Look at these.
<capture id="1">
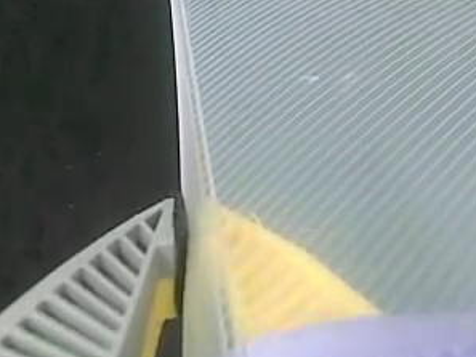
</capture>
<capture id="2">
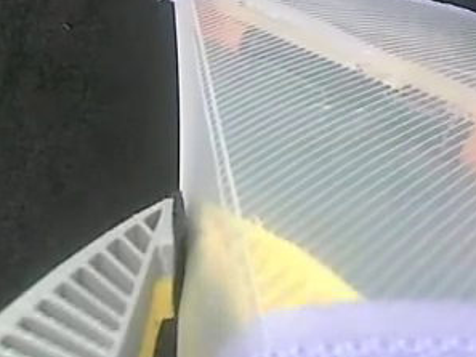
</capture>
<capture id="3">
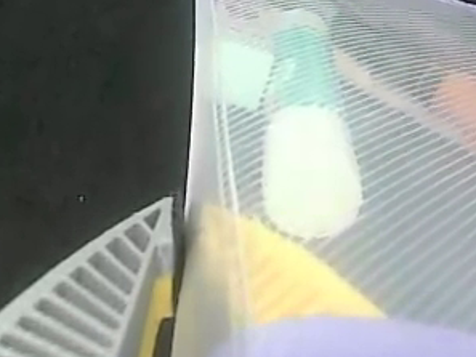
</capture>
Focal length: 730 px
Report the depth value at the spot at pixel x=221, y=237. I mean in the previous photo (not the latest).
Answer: Approx. 13.3 cm.
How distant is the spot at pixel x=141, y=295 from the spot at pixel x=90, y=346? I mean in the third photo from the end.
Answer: Approx. 1.1 cm.
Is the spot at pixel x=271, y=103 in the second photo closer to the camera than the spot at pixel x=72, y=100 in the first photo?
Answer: Yes.
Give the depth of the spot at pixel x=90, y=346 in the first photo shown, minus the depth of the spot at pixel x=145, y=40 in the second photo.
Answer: -17.6 cm.
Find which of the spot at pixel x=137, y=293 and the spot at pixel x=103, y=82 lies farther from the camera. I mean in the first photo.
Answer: The spot at pixel x=103, y=82.
